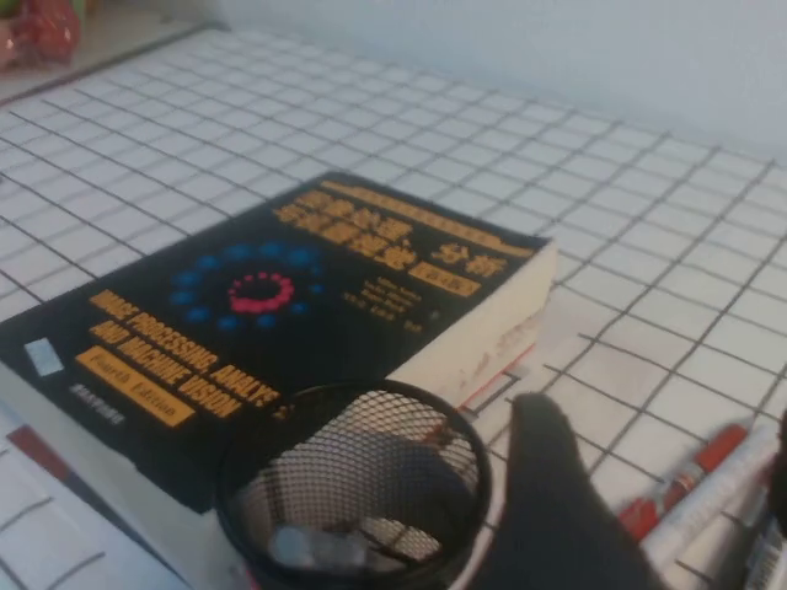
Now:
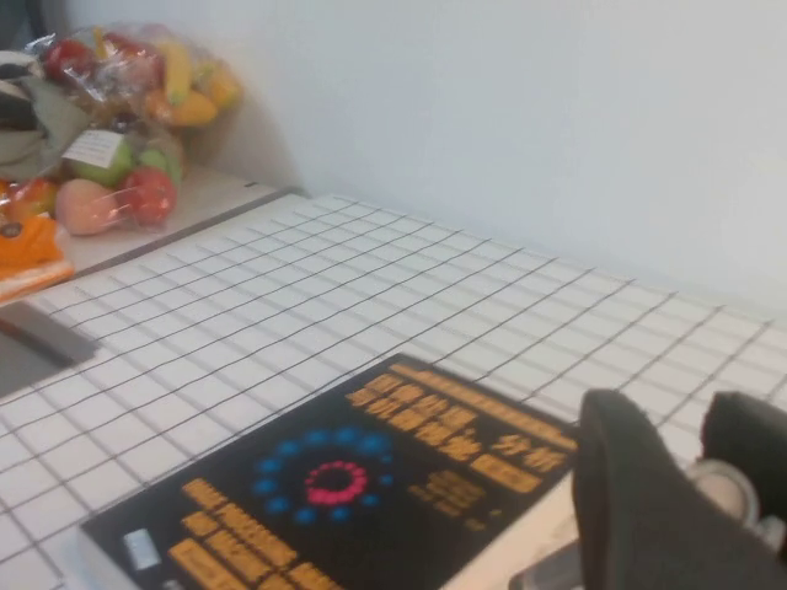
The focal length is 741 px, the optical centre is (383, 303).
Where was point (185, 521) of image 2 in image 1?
[93, 330]
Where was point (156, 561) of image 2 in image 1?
[61, 367]
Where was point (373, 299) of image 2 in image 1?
[302, 130]
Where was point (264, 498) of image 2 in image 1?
[182, 308]
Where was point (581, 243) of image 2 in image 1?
[524, 72]
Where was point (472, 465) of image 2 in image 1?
[410, 272]
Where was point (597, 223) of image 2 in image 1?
[541, 47]
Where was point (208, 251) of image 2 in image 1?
[119, 85]
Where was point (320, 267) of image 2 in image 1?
[244, 100]
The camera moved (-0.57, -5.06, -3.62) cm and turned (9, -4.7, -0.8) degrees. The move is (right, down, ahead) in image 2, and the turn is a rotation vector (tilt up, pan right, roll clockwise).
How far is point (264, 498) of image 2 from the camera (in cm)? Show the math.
In image 1: (182, 308)
Lens distortion: small
Corrected for the turn = (182, 308) rotated by (-9, 4.7, 0.8) degrees = (243, 422)
Shift in y = 422 - 498 = -76 px
Pixels from centre = 422 - 303 = 119 px
Depth = (focal length × move down - pixels from centre × move ahead) / shift = (741 × (-5.06) - 119 × (-3.62)) / (-76) = (-3749.46 - (-430.78)) / (-76) = -3318.68 / (-76) = 43.7 cm
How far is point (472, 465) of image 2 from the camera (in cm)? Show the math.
In image 1: (410, 272)
Lens distortion: small
Corrected for the turn = (410, 272) rotated by (-9, 4.7, 0.8) degrees = (471, 390)
Shift in y = 390 - 465 = -75 px
Pixels from centre = 390 - 303 = 87 px
Depth = (focal length × move down - pixels from centre × move ahead) / shift = (741 × (-5.06) - 87 × (-3.62)) / (-75) = (-3749.46 - (-314.94)) / (-75) = -3434.52 / (-75) = 45.8 cm
